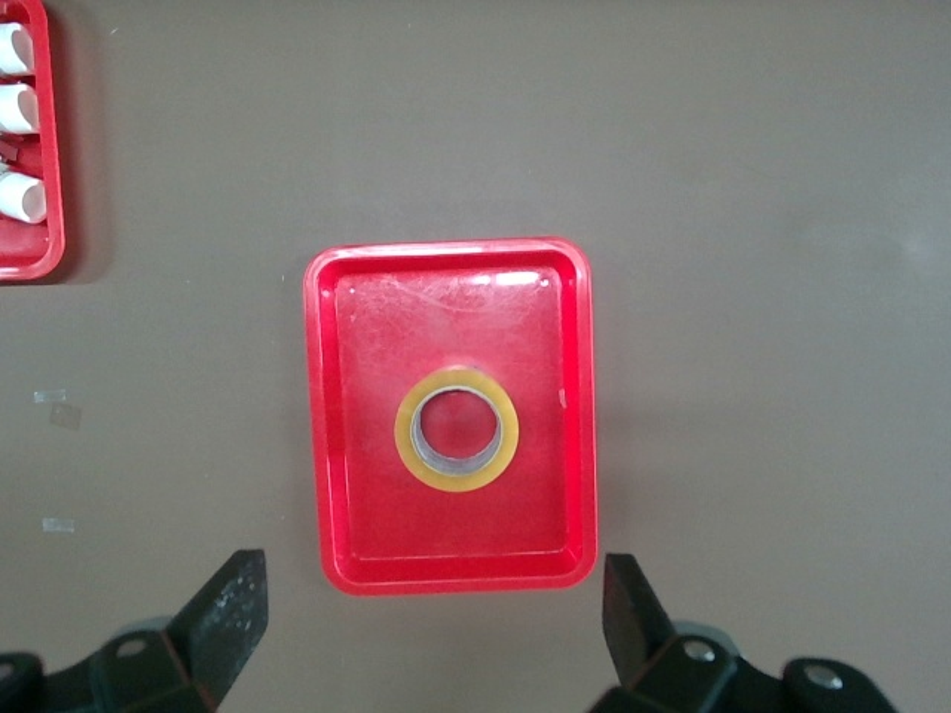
(1) Up or down, and how much, to bring the fingers in line with the red tray seen at (x=397, y=315) in the wrist camera picture? Reply in plain English.
Solution: Moving 5.5 centimetres up aligns it.
(2) Determine whether the gripper is lined up with the tape seen at (x=448, y=474) to a tolerance of 5 centimetres. Write 1 for yes and 0 for no.
Solution: 0
(3) If I'm looking through this camera, how far away is the tape seen at (x=448, y=474)? Reply in plain English.
Solution: Roughly 52.4 centimetres.
(4) The red tray seen at (x=397, y=315) sideways from the fingers: how far? Reply in plain English.
Solution: Roughly 6.5 centimetres left.
